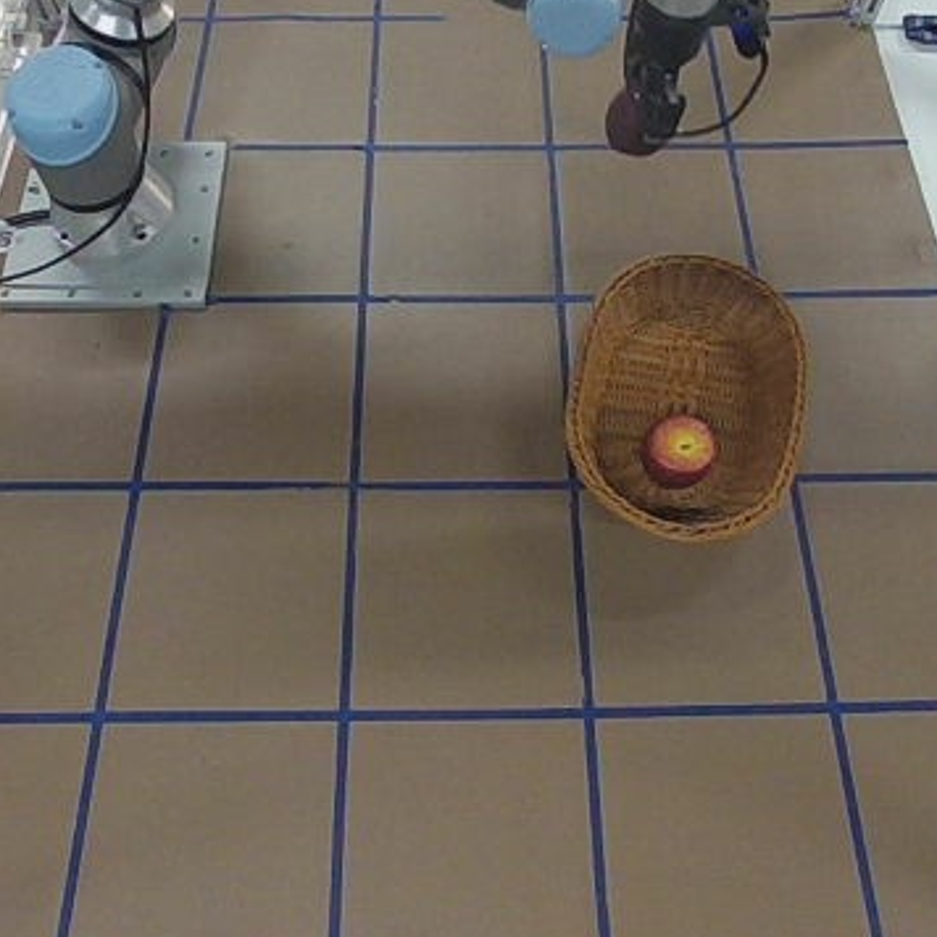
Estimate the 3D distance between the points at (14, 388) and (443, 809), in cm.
66.5
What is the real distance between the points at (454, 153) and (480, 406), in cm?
37.5
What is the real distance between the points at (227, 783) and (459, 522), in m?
0.34
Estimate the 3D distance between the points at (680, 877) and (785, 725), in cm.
17.3
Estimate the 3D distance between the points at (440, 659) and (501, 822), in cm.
15.8
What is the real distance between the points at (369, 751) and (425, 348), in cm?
44.5
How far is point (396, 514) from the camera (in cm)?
105.1
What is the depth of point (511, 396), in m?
1.12
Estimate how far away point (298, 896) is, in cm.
87.1
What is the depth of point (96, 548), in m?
1.03
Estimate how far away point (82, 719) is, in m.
0.94
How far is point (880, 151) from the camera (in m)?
1.29
